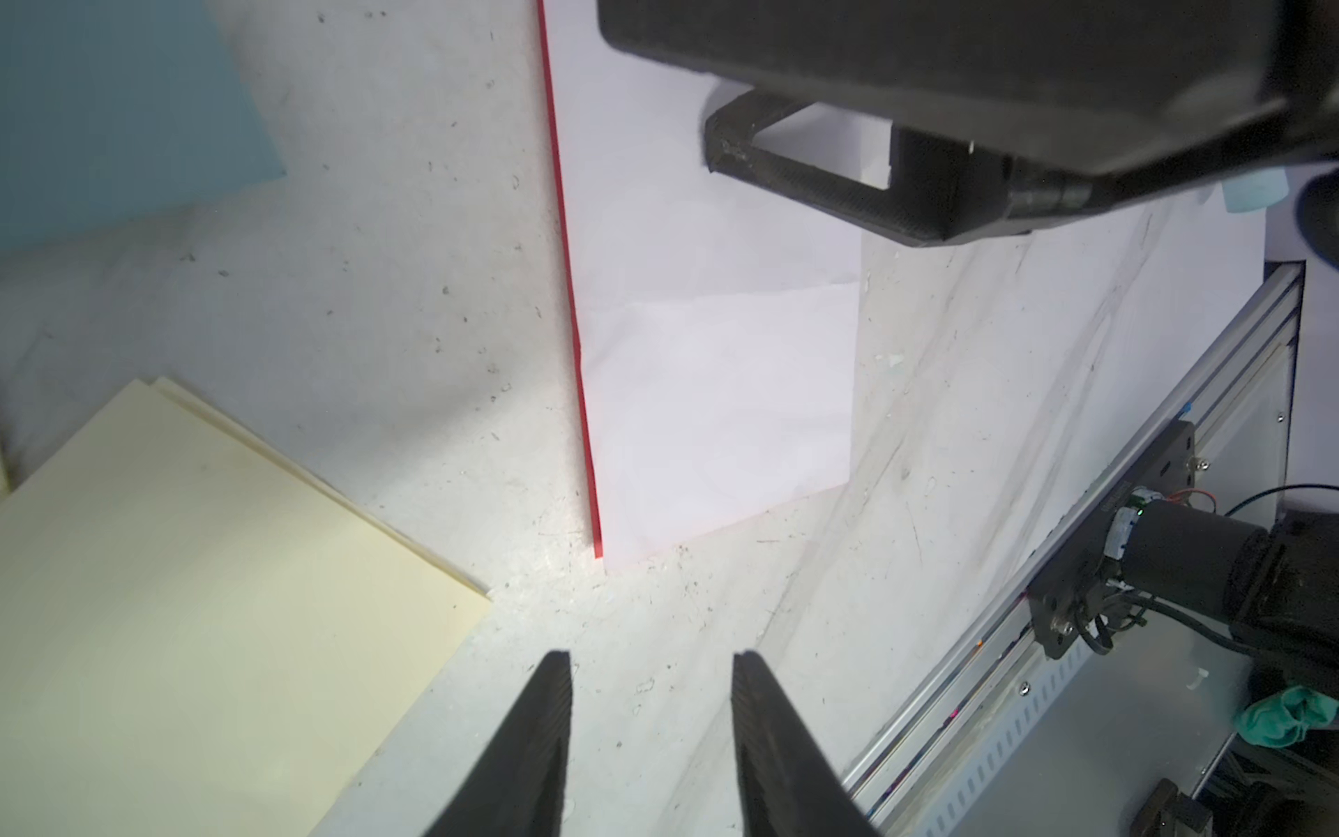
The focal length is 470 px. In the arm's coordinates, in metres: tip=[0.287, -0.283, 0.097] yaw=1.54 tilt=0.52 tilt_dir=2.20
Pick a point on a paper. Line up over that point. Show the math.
Paper: at (225, 632)
Where the gripper would land: (566, 530)
Offset right in the picture ≈ -0.095 m
Offset up in the picture ≈ -0.009 m
Picture right, in the arm's axes = (cos(yaw), sin(yaw)) = (cos(1.54), sin(1.54)) = (0.031, 1.000)
Picture up, in the arm's axes = (-sin(yaw), cos(yaw)) = (-1.000, 0.031)
Move = offset right × picture right + offset up × picture up = -0.095 × (0.031, 1.000) + (-0.009) × (-1.000, 0.031) = (0.006, -0.095) m
New position = tip + move = (0.287, -0.283) + (0.006, -0.095) = (0.293, -0.378) m
Distance to move = √(0.006² + (-0.095)²) = 0.095 m
Lined up already (within 0.02 m)? 0.095 ≥ 0.02, so no
